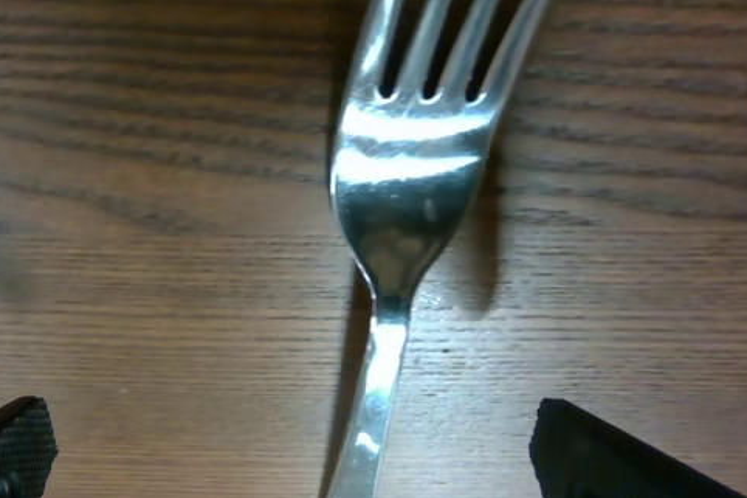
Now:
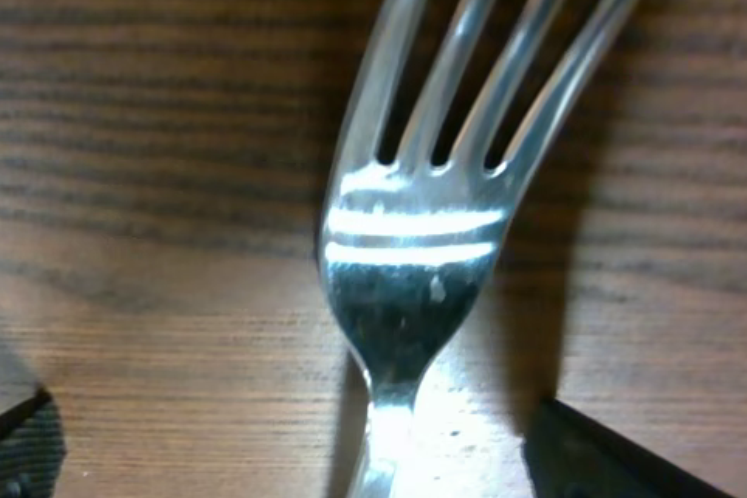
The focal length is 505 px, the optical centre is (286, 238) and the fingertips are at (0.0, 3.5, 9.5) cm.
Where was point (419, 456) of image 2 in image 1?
[415, 372]
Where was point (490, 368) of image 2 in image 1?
[475, 287]
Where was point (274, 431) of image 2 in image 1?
[289, 348]
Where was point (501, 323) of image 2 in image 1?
[483, 245]
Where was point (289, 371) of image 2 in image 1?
[304, 290]
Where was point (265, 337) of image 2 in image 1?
[284, 257]
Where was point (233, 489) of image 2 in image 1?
[251, 406]
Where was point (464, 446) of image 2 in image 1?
[454, 363]
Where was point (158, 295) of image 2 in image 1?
[194, 218]
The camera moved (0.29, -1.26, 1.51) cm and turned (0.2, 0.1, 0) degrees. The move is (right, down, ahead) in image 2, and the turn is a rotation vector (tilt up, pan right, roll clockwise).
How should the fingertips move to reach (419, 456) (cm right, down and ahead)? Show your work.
In image 1: (415, 372)
Lens distortion: small
Corrected for the turn = (415, 372) rotated by (-0.2, -0.1, 0) degrees = (414, 374)
Parallax in y = 374 - 456 = -82 px
Pixels from centre = 374 - 238 = 136 px
Depth = (focal length * move down - pixels from centre * move ahead) / parallax = (505 * (-1.26) - 136 * 1.51) / (-82) = (-636.3 - 205.36) / (-82) = -841.66 / (-82) = 10.3 cm
Right of the camera = (x - centre x) * depth / focal length = (419 - 286) * 10.3 / 505 = 2.7 cm
Down from the camera = (y - centre y) * depth / focal length = (456 - 238) * 10.3 / 505 = 4.4 cm
Offset = (right, down, depth) - fingertips = (2.7, 4.4, 10.3) - (0.0, 3.5, 9.5) = (2.7, 0.9, 0.8) cm
Would closing now pinch that exact spot? maybe
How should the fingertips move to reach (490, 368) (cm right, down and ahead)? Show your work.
In image 1: (475, 287)
Lens distortion: small
Corrected for the turn = (475, 287) rotated by (-0.2, -0.1, 0) degrees = (474, 289)
Parallax in y = 289 - 368 = -79 px
Pixels from centre = 289 - 238 = 51 px
Depth = (focal length * move down - pixels from centre * move ahead) / parallax = (505 * (-1.26) - 51 * 1.51) / (-79) = (-636.3 - 77.01) / (-79) = -713.31 / (-79) = 9.0 cm
Right of the camera = (x - centre x) * depth / focal length = (490 - 286) * 9.0 / 505 = 3.6 cm
Down from the camera = (y - centre y) * depth / focal length = (368 - 238) * 9.0 / 505 = 2.3 cm
Offset = (right, down, depth) - fingertips = (3.6, 2.3, 9.0) - (0.0, 3.5, 9.5) = (3.6, -1.2, -0.5) cm
Would closing now pinch that exact spot? maybe
